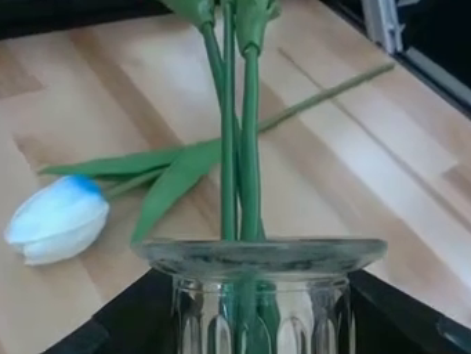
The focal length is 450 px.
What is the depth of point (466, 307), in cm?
24.0
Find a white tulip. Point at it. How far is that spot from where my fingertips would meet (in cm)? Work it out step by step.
Where the fingertips would meet: at (257, 284), depth ≈ 11.0 cm
White tulip: at (57, 219), depth ≈ 18.9 cm
Ahead = object depth − fingertip depth = 18.9 − 11.0 = 7.9 cm
Right of the fingertips ≈ -7.7 cm
Down from the fingertips ≈ -1.3 cm
Straight-line distance = √(ahead² + right² + down²) = √(7.9² + (-7.7)² + (-1.3)²) = 11.1 cm
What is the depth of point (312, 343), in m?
0.08
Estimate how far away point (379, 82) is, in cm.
36.6
